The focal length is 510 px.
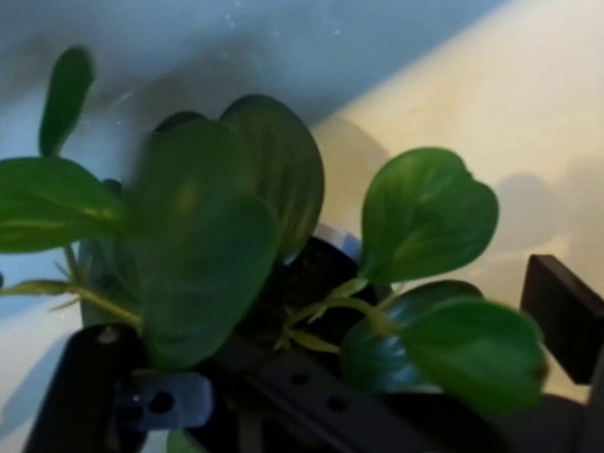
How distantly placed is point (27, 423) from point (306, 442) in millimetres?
178

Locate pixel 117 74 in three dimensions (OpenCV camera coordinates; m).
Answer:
(-0.067, -0.056, 0.187)

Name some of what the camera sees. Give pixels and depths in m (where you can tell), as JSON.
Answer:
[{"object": "bare basin", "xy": [552, 94], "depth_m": 0.206}, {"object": "plant", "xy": [426, 214]}]

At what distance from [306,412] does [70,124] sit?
150 mm

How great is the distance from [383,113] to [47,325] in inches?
6.55

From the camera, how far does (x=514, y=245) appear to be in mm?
224

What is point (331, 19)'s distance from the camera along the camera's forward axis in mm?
189

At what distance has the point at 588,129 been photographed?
0.211 metres

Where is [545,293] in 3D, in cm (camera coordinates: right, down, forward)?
(6.7, 1.8, 14.0)

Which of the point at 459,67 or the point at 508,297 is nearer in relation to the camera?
the point at 459,67

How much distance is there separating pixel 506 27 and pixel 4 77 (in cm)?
18.5

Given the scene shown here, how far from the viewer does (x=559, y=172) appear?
216mm

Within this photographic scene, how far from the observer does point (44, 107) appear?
183mm

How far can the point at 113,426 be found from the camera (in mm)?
87

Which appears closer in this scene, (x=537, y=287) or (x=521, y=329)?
(x=521, y=329)

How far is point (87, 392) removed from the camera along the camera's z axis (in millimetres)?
93

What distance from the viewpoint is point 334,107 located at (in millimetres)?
200

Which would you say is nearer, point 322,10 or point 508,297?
point 322,10
